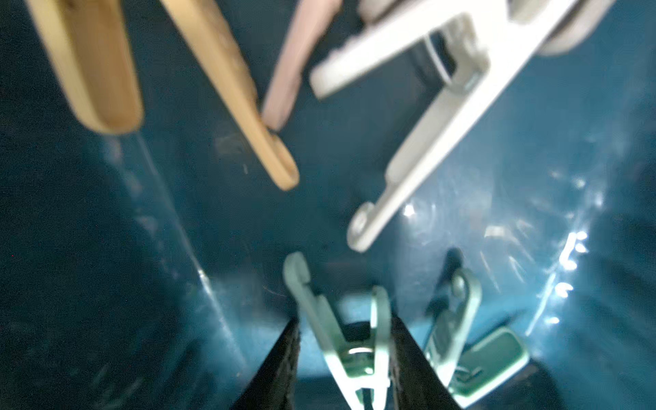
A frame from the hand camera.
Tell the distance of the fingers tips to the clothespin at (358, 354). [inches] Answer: That's about 0.4 in.
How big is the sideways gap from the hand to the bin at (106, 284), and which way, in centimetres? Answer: Best guess: 5.9 cm to the left.
